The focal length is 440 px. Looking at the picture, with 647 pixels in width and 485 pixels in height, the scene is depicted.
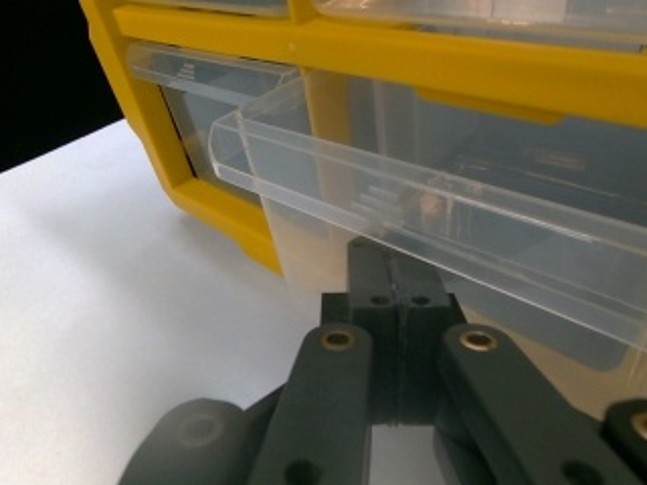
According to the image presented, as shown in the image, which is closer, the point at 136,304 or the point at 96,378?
the point at 96,378

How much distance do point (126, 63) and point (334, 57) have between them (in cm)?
13.7

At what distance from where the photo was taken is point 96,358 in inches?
7.94

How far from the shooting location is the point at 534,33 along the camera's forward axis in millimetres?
94

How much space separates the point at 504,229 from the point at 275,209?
8.0 cm

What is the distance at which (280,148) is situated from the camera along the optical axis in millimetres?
101

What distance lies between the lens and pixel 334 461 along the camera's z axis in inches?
1.95

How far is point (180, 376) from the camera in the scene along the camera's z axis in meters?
0.187

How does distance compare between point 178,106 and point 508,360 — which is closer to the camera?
point 508,360

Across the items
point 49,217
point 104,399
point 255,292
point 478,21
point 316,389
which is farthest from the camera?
point 49,217

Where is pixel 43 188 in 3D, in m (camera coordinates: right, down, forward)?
(-0.209, -0.040, 0.337)

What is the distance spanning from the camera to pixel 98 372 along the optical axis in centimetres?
19.5

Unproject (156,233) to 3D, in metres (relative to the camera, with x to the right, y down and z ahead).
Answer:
(-0.101, -0.006, 0.271)

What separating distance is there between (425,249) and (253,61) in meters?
0.105

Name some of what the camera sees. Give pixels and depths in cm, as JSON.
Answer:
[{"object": "yellow organiser", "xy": [524, 81], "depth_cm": 9.4}]

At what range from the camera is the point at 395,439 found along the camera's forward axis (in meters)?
0.152

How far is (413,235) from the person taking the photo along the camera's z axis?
9.0cm

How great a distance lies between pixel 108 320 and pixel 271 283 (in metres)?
0.081
